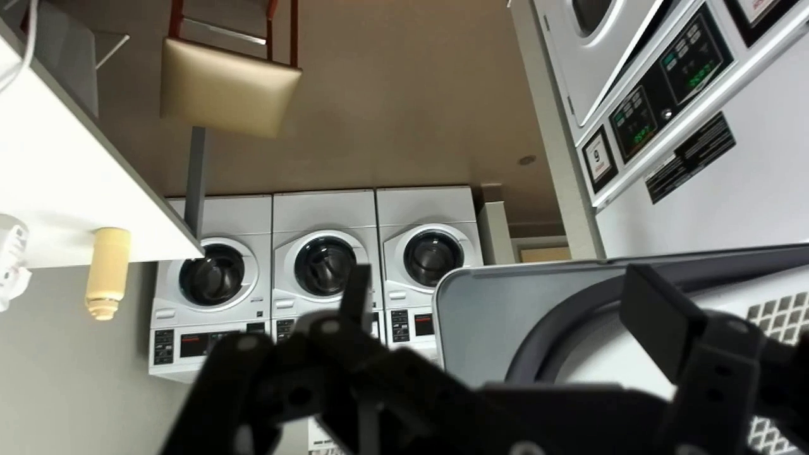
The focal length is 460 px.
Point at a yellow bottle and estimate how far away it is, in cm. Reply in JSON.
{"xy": [108, 272], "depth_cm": 154.8}
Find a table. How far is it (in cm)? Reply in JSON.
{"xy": [76, 183], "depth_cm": 127.1}
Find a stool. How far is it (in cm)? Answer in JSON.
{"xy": [228, 89], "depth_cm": 143.9}
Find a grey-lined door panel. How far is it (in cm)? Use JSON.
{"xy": [487, 316], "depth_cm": 28.7}
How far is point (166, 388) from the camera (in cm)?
347.1
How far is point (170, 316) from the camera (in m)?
3.324
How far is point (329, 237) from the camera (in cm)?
354.9
